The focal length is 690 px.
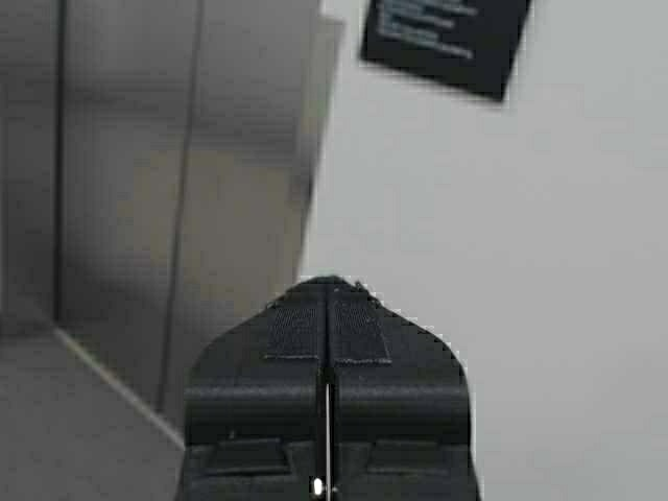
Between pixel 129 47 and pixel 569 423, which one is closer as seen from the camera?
pixel 569 423

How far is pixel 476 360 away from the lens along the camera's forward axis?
0.785 metres

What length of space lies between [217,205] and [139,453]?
62.4 cm

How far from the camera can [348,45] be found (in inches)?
32.05

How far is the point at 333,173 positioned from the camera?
0.855m

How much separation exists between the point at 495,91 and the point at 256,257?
742 millimetres

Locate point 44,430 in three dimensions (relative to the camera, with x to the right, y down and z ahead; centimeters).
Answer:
(-66.7, 36.8, 160.4)

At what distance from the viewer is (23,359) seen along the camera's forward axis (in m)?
1.830

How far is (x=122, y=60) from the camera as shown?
59.06 inches

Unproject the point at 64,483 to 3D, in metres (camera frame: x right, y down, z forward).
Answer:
(-0.570, 0.451, 1.473)

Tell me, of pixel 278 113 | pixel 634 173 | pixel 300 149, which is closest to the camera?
pixel 634 173

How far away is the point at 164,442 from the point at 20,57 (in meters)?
0.959

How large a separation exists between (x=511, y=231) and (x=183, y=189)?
0.906 meters

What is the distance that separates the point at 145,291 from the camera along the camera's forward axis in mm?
1644

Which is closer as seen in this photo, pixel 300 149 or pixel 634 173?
pixel 634 173

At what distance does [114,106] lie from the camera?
61.38 inches

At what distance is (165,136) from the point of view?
1.460m

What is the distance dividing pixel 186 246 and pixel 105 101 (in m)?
0.395

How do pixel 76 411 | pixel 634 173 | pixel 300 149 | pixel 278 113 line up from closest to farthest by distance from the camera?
pixel 634 173, pixel 300 149, pixel 278 113, pixel 76 411

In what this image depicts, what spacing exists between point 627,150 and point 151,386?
53.73 inches

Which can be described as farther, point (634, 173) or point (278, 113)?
point (278, 113)

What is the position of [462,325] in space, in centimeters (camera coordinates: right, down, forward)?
(14.7, 6.1, 78.6)

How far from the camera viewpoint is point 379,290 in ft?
2.789
